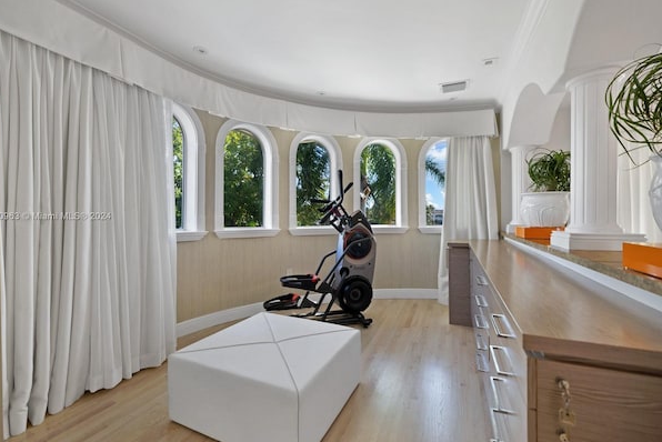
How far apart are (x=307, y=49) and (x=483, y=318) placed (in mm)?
2398

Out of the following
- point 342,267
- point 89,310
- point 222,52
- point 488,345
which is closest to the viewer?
point 488,345

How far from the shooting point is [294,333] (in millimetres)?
2079

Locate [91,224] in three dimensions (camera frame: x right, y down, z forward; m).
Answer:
(-1.56, 0.02, 2.12)

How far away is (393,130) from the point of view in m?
4.19

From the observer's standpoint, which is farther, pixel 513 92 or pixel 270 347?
pixel 513 92

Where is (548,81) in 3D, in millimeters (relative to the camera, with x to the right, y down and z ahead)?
(1201, -773, 1844)

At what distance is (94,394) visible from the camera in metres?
2.12

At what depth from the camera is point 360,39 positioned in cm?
256

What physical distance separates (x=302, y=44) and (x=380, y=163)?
2.30 metres

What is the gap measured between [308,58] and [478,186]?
8.50 ft

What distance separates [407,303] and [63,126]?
12.5ft

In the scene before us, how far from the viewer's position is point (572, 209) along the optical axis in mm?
1727

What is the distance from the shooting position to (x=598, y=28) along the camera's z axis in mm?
1453

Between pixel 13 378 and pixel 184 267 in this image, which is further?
pixel 184 267

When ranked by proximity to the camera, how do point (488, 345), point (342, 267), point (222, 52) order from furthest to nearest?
1. point (342, 267)
2. point (222, 52)
3. point (488, 345)

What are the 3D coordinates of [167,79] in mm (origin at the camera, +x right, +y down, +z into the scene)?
(-1332, -1152, 2643)

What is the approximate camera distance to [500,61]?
293 cm

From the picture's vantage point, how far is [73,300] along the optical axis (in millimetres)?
2015

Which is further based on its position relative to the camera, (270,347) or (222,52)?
(222,52)

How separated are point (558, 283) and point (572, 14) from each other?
1.22 metres

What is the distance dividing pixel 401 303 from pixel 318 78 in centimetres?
285

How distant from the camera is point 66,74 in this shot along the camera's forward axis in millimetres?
1999
